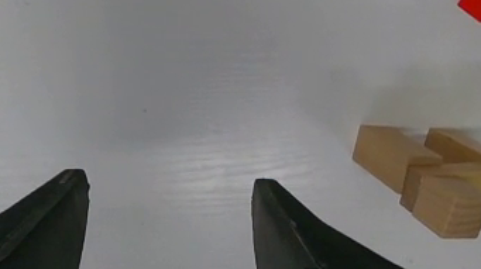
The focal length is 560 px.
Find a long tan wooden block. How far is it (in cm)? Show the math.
Location: (384, 152)
Endpoints: (378, 178), (407, 135)
Apparent size = √((407 - 378)² + (178 - 135)²) = 52 px
Real size ≈ 3.3 cm
Depth = focal length · real size / apparent size = 560 · 3.3 / 52 = 35.5 cm
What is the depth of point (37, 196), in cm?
12.5
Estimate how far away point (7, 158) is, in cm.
29.6
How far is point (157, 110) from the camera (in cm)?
31.1
